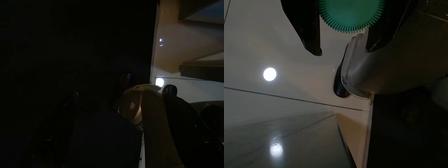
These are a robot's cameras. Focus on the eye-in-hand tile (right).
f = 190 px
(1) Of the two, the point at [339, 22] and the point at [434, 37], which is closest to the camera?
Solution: point at [339, 22]
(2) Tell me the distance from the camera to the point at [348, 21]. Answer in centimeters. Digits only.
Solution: 7.8
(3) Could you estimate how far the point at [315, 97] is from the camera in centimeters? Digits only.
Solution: 57.8
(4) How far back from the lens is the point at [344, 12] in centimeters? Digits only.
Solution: 7.5
